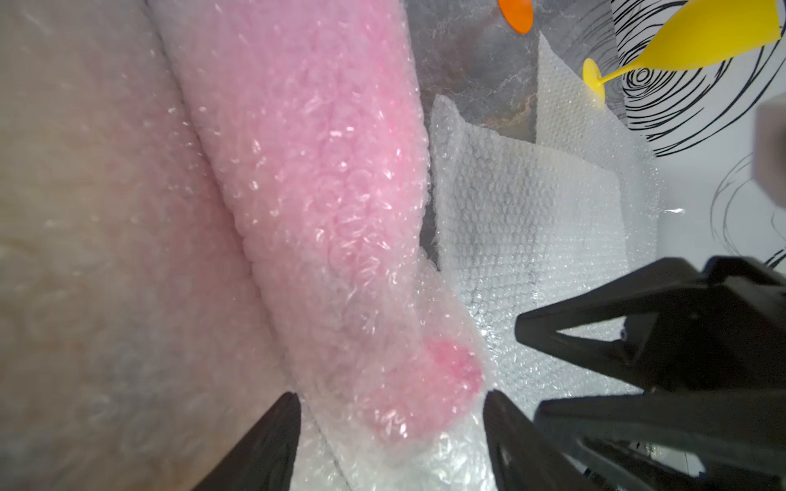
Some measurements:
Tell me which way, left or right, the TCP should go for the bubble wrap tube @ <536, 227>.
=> Confirmed: right.
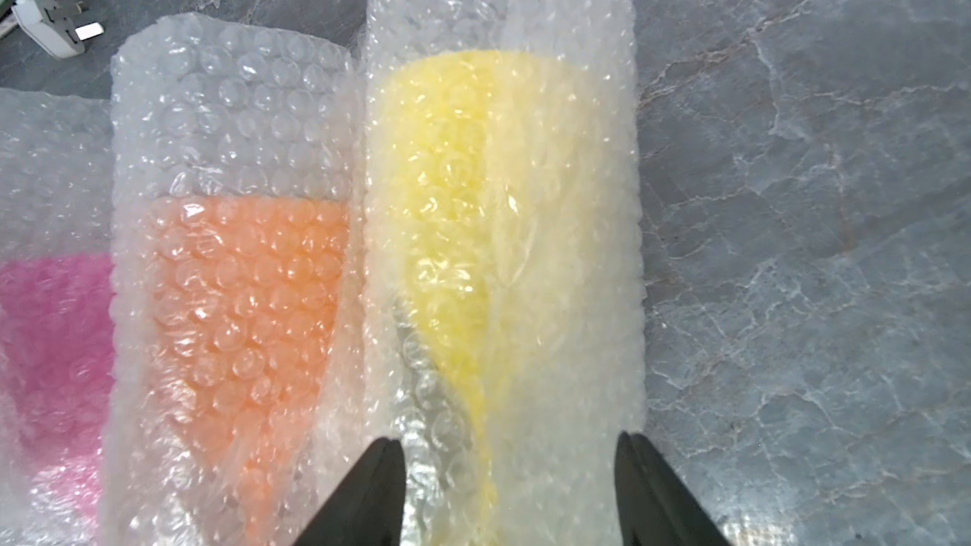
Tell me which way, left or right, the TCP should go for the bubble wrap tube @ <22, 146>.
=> Confirmed: left.
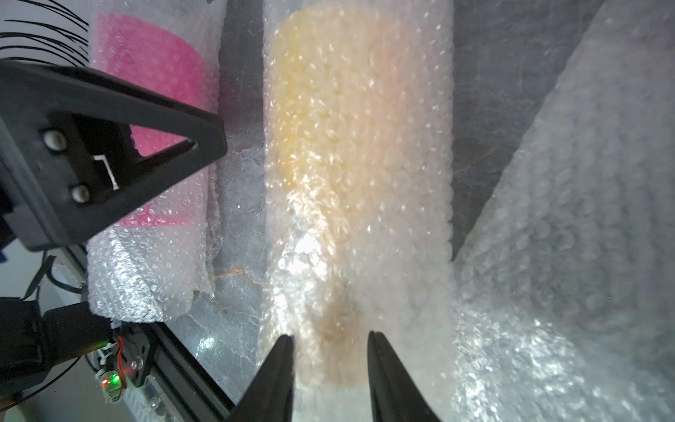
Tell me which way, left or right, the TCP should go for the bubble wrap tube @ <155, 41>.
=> Confirmed: left.
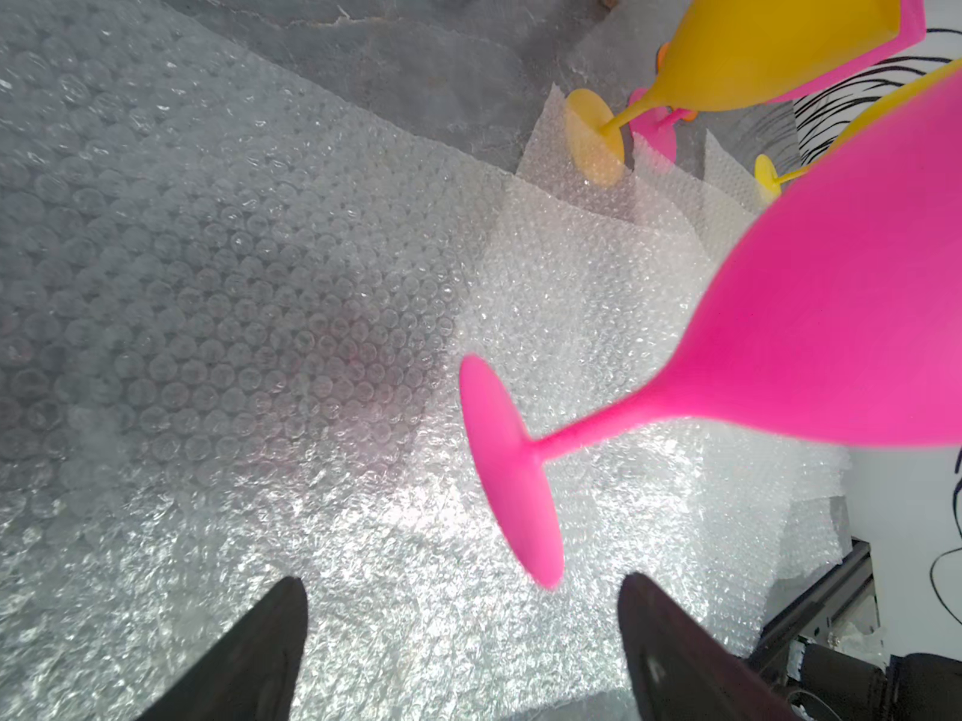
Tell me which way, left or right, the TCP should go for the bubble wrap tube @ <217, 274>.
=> Confirmed: left.
